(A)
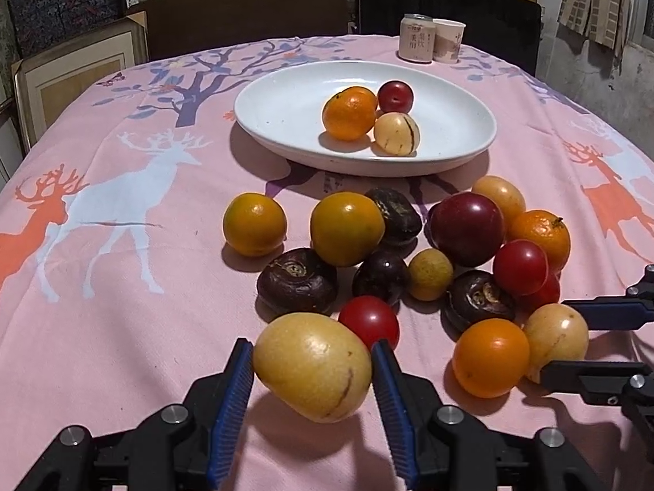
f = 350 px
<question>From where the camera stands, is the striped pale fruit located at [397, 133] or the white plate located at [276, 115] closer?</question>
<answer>striped pale fruit</answer>
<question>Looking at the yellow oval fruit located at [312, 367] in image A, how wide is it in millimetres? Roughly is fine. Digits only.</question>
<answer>41</answer>
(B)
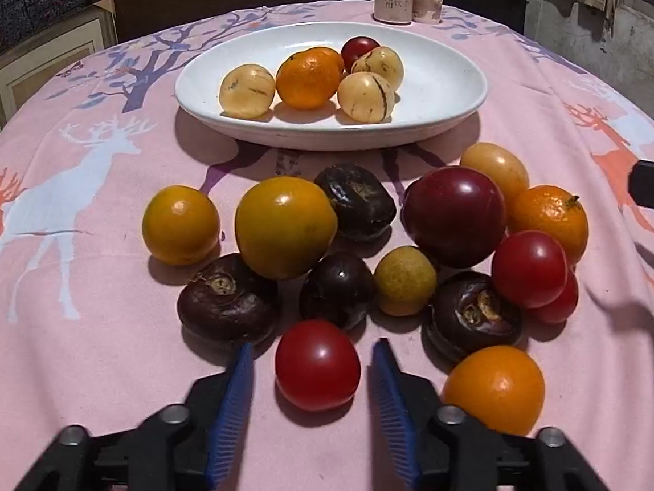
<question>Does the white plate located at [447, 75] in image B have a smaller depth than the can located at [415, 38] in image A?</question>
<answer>yes</answer>
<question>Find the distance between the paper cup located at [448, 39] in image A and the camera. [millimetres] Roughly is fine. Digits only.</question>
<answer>523</answer>
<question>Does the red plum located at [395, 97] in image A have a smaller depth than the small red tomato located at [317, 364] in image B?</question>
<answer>no</answer>
